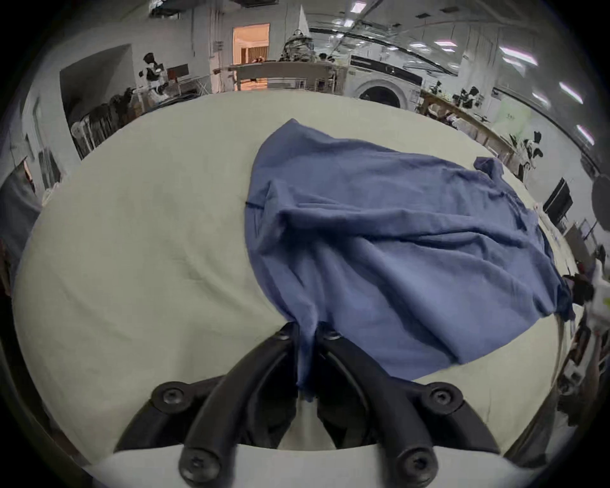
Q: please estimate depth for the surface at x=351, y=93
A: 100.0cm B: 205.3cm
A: A
